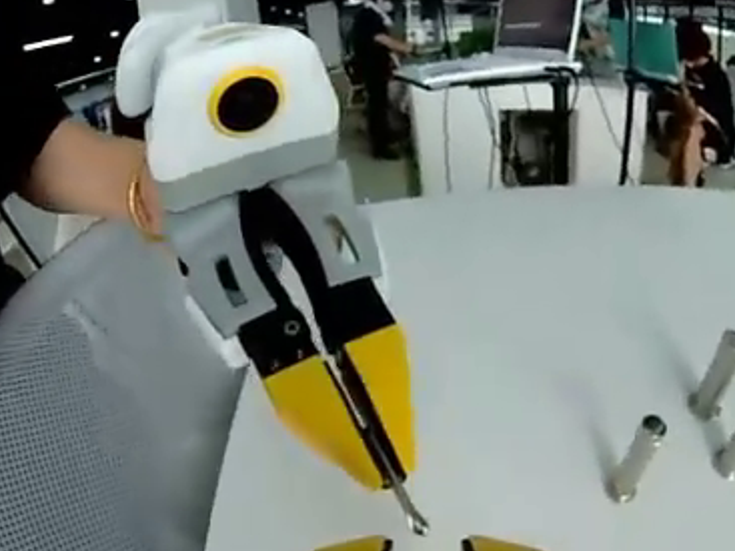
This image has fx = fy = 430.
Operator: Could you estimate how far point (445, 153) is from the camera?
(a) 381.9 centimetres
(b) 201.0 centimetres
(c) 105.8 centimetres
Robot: b
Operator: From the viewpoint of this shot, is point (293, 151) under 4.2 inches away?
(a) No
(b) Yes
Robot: a
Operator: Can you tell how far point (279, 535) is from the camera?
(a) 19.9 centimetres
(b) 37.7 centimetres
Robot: a
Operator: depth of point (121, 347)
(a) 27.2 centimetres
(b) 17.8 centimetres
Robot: a
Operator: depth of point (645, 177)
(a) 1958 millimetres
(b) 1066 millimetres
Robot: a
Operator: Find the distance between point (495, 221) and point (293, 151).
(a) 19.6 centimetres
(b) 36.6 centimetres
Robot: b
